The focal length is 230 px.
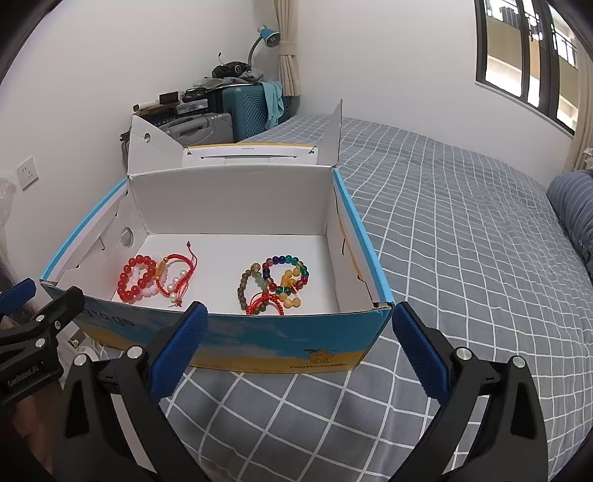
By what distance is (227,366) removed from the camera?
18.7cm

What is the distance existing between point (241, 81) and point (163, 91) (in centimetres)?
38.1

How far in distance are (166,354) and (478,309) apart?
36.3cm

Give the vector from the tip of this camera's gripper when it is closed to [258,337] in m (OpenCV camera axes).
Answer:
(-0.032, 0.030, 0.016)

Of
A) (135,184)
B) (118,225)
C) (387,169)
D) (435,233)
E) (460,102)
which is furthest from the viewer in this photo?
(460,102)

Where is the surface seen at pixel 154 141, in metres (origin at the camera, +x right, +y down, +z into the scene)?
(-0.297, -0.200, 0.354)

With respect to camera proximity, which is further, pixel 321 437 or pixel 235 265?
pixel 235 265

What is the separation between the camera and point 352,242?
0.698 feet

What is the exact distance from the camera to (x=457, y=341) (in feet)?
0.719

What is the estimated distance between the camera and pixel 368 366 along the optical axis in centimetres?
20.5

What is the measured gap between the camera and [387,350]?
0.219m

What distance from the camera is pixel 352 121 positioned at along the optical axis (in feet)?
3.488

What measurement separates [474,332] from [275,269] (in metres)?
0.292

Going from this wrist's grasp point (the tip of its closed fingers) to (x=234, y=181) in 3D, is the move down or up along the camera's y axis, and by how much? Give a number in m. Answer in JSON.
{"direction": "up", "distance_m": 0.123}

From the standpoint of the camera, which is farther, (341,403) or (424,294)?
(424,294)

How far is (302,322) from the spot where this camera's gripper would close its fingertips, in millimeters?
14

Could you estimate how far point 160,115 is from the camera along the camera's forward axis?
66.9 cm

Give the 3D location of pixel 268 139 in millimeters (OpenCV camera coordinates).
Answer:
(-144, -429, 891)

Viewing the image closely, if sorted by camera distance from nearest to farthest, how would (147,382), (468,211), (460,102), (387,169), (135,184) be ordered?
(147,382) → (135,184) → (468,211) → (387,169) → (460,102)

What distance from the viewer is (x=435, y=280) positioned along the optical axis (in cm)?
30.1

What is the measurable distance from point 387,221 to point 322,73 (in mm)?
1079

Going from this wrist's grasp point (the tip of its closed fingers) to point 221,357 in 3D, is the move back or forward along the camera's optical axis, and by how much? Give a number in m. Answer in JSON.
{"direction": "forward", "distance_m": 0.043}

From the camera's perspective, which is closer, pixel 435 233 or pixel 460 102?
pixel 435 233

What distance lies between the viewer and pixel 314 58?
3.204ft

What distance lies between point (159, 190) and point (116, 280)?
0.158 m

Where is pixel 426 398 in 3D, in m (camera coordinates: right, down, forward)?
(0.129, 0.164, 0.171)

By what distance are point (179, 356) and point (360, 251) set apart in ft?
0.509
